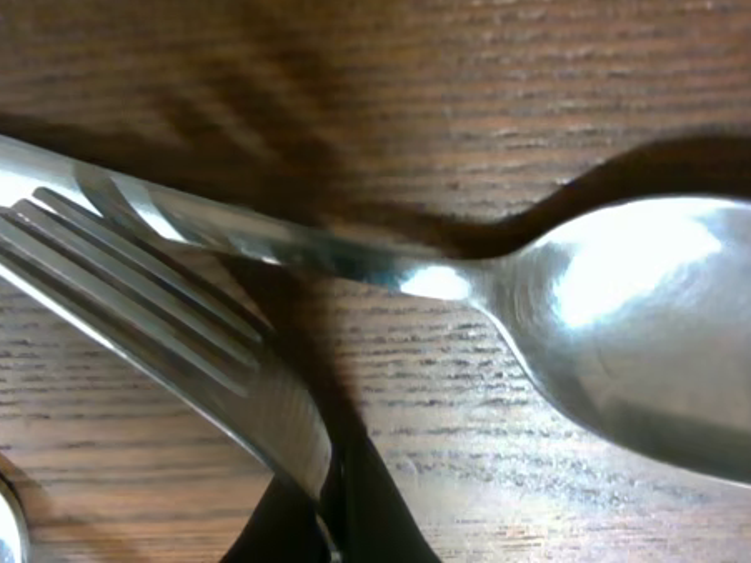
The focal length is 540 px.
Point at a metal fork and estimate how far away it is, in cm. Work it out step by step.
Location: (155, 313)
Endpoints: (10, 211), (331, 443)
Size in the image = sqrt((331 - 10)**2 + (443 - 211)**2) = 396 px
Actual size ~ 6.1 cm
Depth = focal length * actual size / size in the image = 540 * 6.1 / 396 = 8.3 cm
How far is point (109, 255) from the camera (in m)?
0.08
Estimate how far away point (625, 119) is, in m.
0.07
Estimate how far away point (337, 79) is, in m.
0.07
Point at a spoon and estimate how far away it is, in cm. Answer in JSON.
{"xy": [676, 312], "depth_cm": 7.8}
